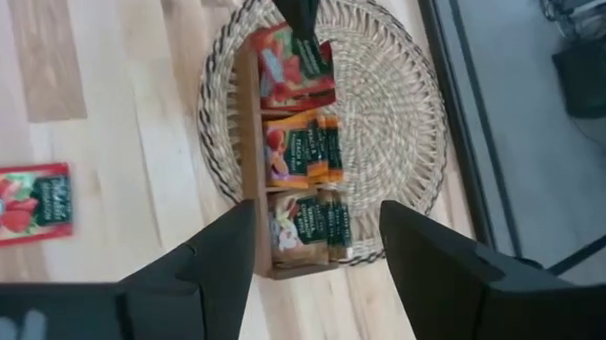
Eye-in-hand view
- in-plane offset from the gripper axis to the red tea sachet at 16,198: left: 23.9 cm, down: 8.0 cm
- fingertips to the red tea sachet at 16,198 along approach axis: 15.6 cm
